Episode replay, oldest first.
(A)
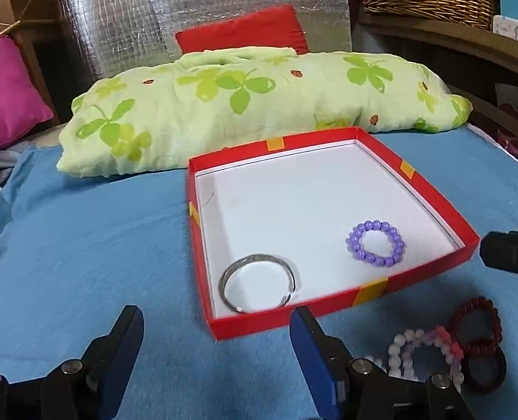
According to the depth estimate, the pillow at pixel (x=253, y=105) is 409 millimetres from the camera.
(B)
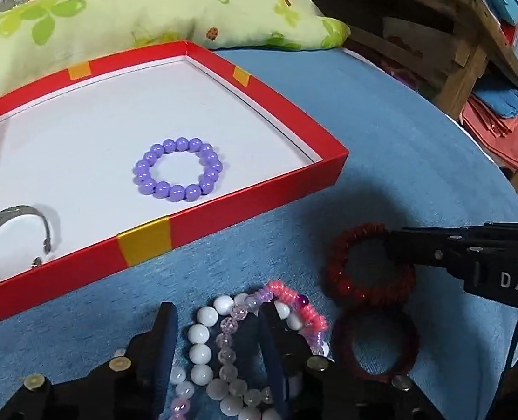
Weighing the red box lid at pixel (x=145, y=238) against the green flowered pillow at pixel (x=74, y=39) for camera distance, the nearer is the red box lid.
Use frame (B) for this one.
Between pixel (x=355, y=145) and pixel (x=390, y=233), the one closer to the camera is pixel (x=390, y=233).
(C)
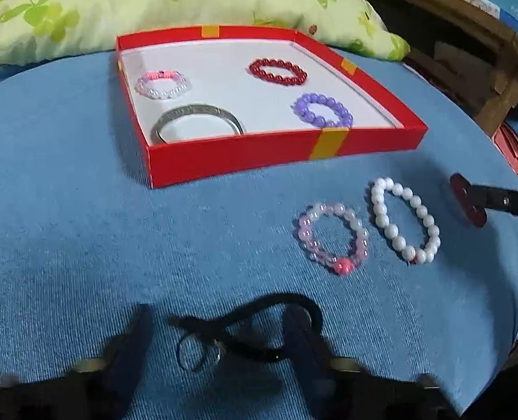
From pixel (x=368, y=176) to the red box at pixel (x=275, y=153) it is 81 millimetres.
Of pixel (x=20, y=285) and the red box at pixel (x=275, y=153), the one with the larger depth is the red box at pixel (x=275, y=153).
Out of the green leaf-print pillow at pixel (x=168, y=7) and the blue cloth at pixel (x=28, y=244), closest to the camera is the blue cloth.
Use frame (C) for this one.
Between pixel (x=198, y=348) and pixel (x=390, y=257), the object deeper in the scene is pixel (x=390, y=257).
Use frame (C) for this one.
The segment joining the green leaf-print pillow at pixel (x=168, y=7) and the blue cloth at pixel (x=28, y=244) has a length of 358 millimetres.
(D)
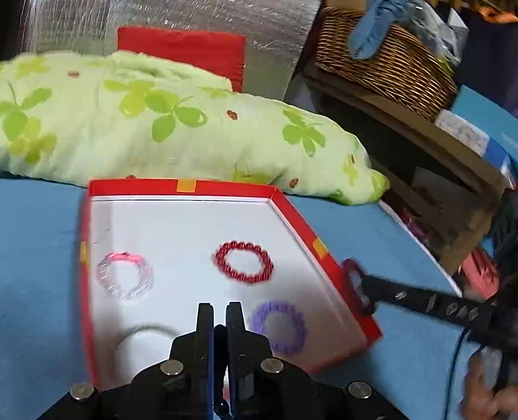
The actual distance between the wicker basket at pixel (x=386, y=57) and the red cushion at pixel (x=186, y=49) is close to 579 millimetres.
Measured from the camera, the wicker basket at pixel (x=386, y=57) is 648 millimetres away.
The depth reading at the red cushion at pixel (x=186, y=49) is 764 millimetres.
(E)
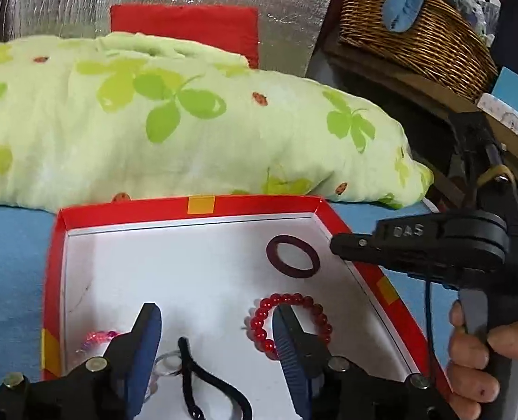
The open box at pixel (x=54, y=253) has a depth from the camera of 163 millimetres.
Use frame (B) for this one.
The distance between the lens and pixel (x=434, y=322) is 144 millimetres.
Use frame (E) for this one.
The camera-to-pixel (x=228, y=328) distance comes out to 185 millimetres.
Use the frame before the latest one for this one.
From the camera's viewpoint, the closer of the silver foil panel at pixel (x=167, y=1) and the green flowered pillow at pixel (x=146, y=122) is the green flowered pillow.
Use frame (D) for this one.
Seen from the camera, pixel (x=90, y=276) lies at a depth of 216 millimetres.
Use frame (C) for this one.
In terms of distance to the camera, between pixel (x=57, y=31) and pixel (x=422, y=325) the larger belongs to pixel (x=57, y=31).
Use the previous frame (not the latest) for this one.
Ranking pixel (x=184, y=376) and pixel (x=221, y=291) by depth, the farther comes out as pixel (x=221, y=291).
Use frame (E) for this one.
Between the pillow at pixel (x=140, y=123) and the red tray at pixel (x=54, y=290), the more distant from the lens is the pillow.
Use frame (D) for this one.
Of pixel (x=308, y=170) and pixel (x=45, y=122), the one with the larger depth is pixel (x=308, y=170).
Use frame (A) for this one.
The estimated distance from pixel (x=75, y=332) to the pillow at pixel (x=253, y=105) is 374 millimetres.
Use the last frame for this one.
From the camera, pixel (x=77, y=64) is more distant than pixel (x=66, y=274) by 45 millimetres.
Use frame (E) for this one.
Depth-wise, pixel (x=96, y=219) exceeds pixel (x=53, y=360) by 101 millimetres.
